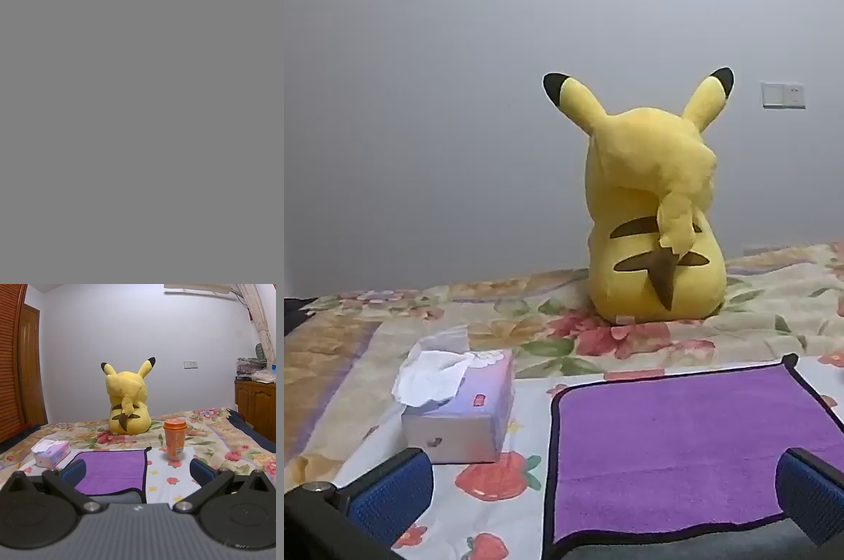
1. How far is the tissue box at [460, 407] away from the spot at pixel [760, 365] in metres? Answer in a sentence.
The Euclidean distance from the tissue box at [460, 407] to the spot at pixel [760, 365] measures 0.377m.
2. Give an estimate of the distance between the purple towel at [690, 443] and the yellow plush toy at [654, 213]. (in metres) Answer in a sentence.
The actual distance between the purple towel at [690, 443] and the yellow plush toy at [654, 213] is close to 0.458m.
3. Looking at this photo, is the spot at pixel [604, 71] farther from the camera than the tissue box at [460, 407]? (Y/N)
Y
